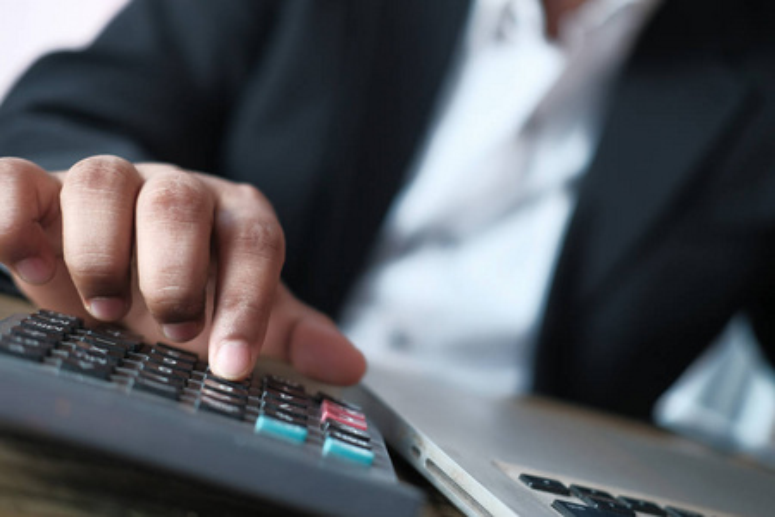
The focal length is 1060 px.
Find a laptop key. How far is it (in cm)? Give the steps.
Position in the image: (545, 485)
Endpoints: (520, 478), (569, 492)
Span in the image = √((569 − 520)² + (492 − 478)²) = 51 px
Physical span ≈ 1.5 cm
Depth = focal length × physical span / span in the image = 1060 × 1.5 / 51 = 31.2 cm
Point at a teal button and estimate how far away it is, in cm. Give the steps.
Position in the image: (279, 429)
Endpoints: (255, 423), (305, 436)
Span in the image = √((305 − 255)² + (436 − 423)²) = 52 px
Physical span ≈ 1.3 cm
Depth = focal length × physical span / span in the image = 1060 × 1.3 / 52 = 26.5 cm
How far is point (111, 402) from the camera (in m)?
0.246
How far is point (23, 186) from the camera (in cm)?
34.5
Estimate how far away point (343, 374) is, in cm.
40.5
